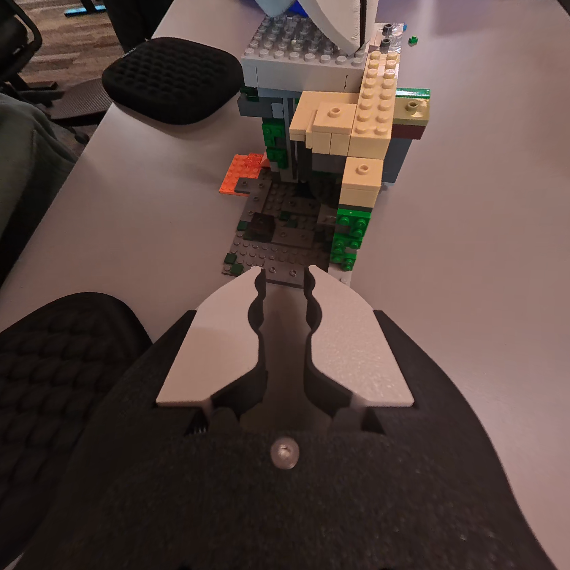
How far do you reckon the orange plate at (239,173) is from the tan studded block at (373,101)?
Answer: 15.2 centimeters
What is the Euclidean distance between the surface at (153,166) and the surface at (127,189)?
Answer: 3.6 centimeters
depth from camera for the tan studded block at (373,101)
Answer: 10.7 centimeters
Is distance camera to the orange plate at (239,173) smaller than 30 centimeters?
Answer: yes
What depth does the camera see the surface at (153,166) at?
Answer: 25.1 centimeters
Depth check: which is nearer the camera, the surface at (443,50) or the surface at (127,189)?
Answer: the surface at (127,189)
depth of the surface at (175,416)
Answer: 6.0 centimeters
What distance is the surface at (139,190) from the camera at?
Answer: 23.9 centimeters
